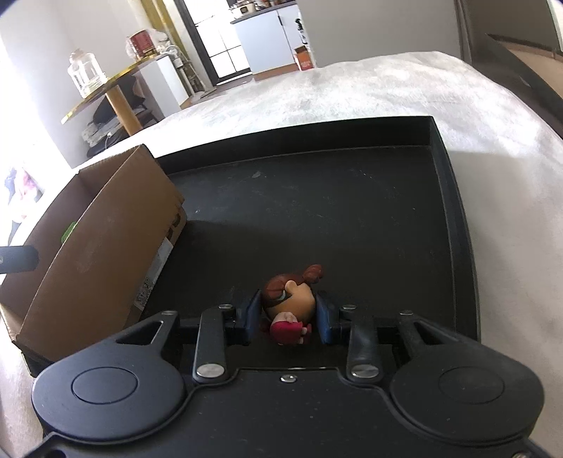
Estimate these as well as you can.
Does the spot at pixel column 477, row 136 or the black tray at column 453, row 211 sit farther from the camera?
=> The spot at pixel column 477, row 136.
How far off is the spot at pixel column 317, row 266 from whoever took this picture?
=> Approximately 14.2 centimetres.
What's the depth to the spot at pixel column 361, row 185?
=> Approximately 22.3 centimetres.
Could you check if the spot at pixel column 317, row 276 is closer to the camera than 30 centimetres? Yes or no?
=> Yes.
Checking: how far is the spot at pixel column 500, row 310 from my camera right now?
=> Approximately 11.5 centimetres.
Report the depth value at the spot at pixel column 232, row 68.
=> Approximately 282.7 centimetres.
